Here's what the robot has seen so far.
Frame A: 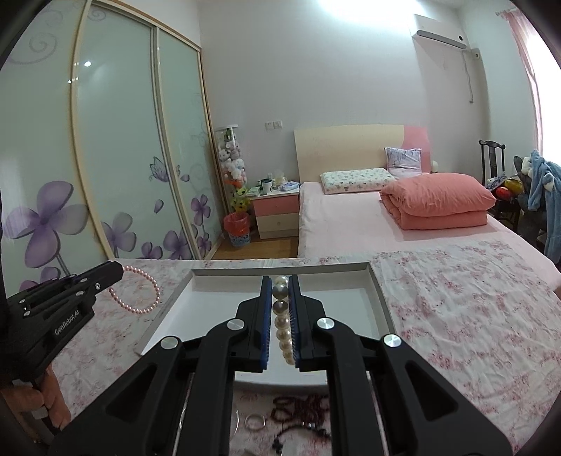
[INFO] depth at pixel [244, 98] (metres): 1.95
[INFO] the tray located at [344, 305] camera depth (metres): 0.30
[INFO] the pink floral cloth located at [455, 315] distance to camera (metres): 0.21
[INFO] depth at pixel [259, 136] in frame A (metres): 2.10
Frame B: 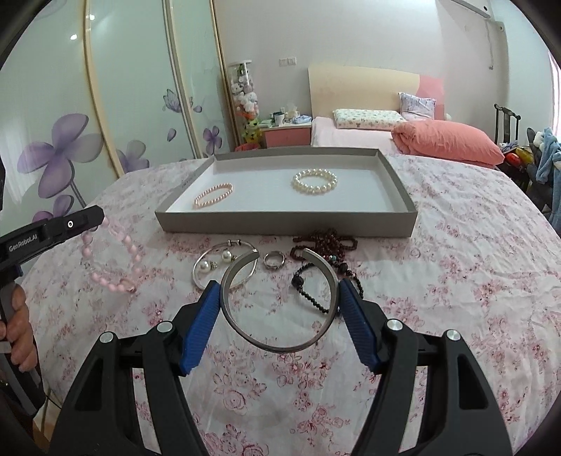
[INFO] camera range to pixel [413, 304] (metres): 0.15
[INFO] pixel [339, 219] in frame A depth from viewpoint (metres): 1.32
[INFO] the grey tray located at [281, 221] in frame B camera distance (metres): 0.23
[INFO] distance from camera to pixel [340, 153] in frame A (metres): 2.01
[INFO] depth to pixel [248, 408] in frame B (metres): 0.11
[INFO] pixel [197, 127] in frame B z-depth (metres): 1.54
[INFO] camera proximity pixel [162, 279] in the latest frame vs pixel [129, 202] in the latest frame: pixel [162, 279] in the latest frame
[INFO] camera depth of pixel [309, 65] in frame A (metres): 1.74
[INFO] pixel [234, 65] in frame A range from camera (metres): 1.80
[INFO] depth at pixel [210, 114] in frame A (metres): 2.04
